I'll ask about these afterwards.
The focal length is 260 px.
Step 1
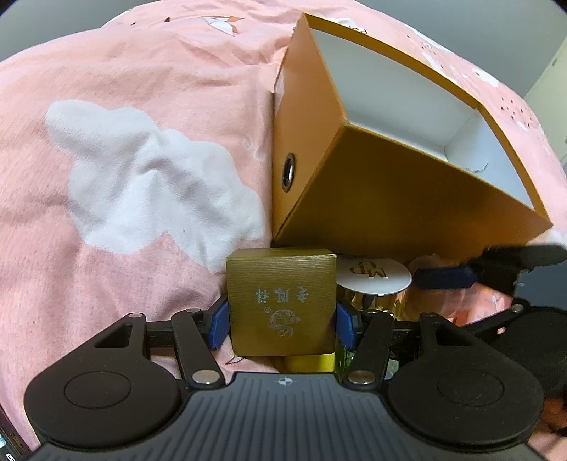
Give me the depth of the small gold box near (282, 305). 12.5cm
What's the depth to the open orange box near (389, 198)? 13.9cm
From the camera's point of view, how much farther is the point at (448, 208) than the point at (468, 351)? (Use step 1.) 8.6cm
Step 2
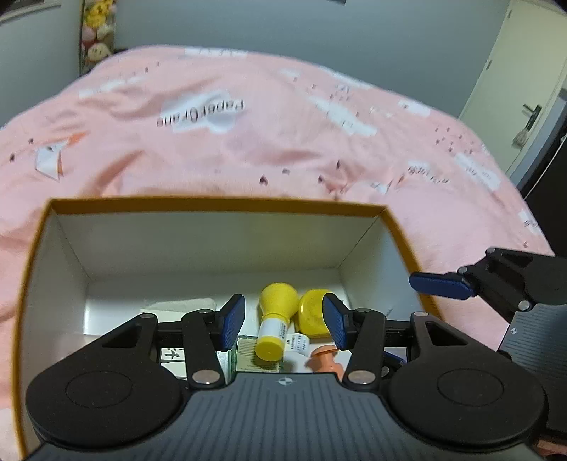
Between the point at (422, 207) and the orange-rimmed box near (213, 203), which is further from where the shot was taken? the point at (422, 207)
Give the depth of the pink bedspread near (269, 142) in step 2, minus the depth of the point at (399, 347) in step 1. 33.3cm
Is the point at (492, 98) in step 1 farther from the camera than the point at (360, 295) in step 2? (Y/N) Y
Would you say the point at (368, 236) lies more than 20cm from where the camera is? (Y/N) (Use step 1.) N
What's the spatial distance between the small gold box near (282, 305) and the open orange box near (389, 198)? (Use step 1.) 8.2cm
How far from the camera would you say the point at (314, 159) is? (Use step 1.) 12.8cm
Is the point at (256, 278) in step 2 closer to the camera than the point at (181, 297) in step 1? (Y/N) N
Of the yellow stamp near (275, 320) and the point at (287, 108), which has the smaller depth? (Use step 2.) the yellow stamp near (275, 320)
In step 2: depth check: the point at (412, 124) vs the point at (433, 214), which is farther the point at (412, 124)
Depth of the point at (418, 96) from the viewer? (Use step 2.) 184.5cm
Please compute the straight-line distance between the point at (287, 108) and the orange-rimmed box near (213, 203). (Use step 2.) 36.0cm
